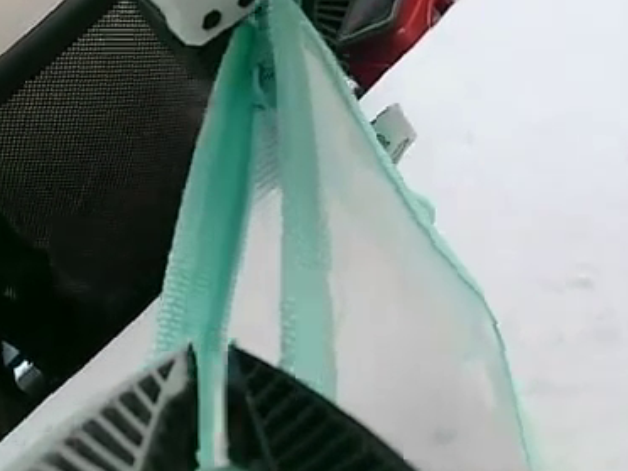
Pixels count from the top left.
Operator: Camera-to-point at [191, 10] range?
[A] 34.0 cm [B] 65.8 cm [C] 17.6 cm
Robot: C
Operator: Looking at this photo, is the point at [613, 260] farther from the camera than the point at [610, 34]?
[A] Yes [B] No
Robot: B
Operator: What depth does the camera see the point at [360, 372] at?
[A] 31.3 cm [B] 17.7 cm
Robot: A
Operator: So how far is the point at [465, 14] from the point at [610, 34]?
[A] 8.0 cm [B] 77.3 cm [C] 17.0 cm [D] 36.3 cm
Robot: A
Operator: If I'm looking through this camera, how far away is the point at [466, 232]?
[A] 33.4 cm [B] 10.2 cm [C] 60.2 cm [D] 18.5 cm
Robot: A
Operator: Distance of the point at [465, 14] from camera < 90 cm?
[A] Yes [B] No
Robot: A
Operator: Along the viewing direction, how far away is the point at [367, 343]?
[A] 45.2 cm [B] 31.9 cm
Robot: B
